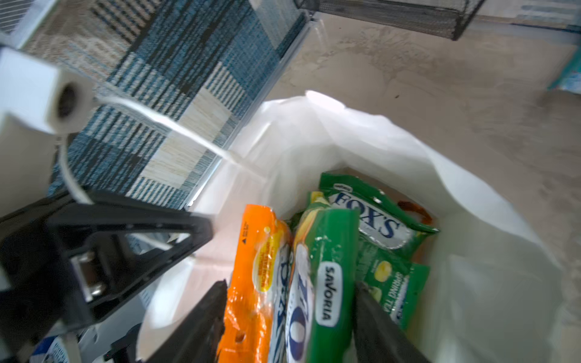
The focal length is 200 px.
Query: Hauling the orange packet at <255, 315> over to the teal snack packet at <388, 227>, which side of the orange packet at <255, 315> is the leading side, left or right?
Result: Right
Query: If the orange packet at <255, 315> were shoved sideways into the teal snack packet at <388, 227>, which side of the orange packet at <255, 315> would take the hit, right or left, as the camera sees it?
Result: Right
